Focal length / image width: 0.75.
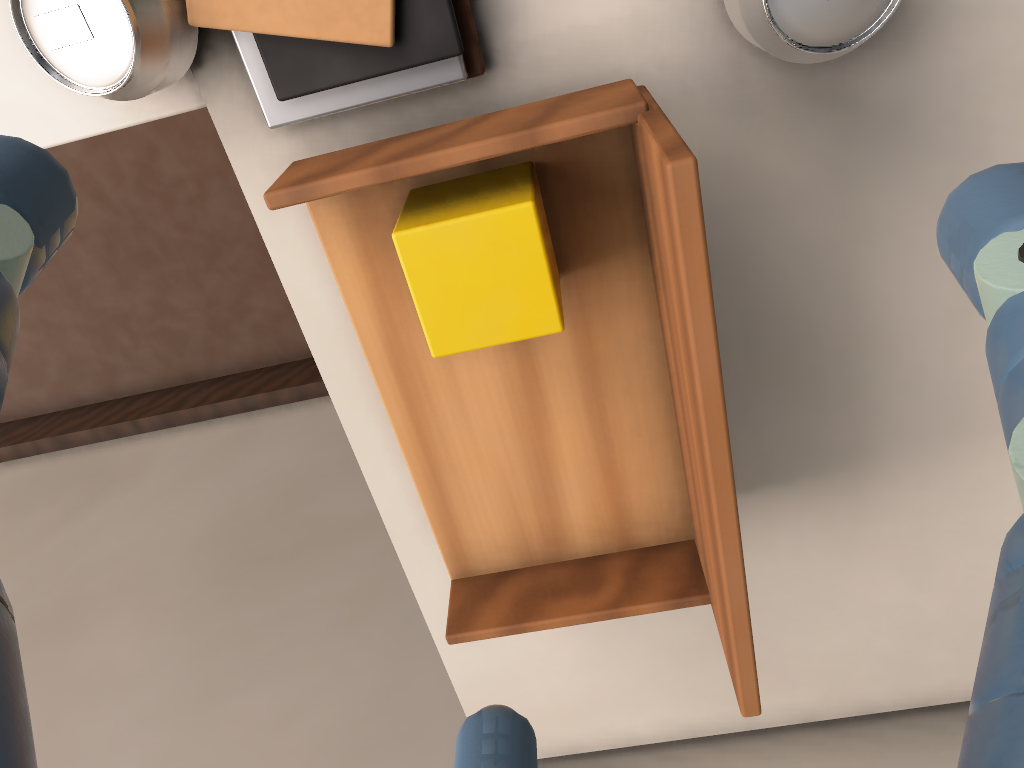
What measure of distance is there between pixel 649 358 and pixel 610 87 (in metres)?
0.140

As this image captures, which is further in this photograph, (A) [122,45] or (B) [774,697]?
(B) [774,697]

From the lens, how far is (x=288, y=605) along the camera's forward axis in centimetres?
91.6

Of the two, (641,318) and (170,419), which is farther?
(170,419)

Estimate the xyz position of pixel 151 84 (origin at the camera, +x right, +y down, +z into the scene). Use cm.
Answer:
(-16.2, -13.4, 34.8)

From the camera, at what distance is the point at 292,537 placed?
1025 mm

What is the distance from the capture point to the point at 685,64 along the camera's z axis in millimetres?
376

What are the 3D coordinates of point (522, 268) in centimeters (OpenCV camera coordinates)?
(0.4, -4.8, 32.0)

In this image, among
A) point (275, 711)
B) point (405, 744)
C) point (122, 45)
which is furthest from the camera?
point (275, 711)

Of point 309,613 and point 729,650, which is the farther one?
point 309,613

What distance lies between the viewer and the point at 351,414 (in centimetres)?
48.3

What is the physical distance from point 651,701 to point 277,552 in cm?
56.5

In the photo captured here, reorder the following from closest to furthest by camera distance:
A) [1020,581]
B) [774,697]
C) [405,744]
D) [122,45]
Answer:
[1020,581] → [122,45] → [774,697] → [405,744]

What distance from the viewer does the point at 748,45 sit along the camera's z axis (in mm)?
371

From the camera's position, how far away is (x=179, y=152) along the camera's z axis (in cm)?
122.6

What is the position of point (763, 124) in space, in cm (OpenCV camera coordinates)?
(12.6, -13.0, 39.0)

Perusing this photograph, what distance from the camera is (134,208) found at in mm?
1274

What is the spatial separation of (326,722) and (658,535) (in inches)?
18.16

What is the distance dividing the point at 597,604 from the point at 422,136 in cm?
27.5

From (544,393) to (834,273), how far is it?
175mm

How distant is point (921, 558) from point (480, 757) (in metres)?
0.479

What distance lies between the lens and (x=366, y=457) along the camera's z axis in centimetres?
50.0

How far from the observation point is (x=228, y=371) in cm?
143.3
